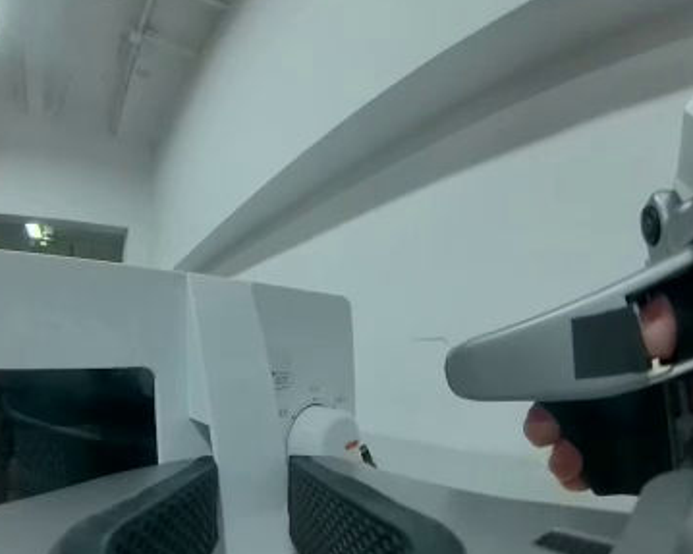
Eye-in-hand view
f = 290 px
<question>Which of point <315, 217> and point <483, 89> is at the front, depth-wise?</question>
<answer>point <483, 89></answer>
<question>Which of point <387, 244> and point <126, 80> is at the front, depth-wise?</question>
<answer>point <387, 244></answer>
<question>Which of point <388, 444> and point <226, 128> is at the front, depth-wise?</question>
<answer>point <388, 444></answer>
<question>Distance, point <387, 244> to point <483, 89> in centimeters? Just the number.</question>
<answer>41.8</answer>
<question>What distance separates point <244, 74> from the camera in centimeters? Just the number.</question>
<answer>109.3</answer>
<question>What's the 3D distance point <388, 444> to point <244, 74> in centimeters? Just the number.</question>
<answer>143.7</answer>
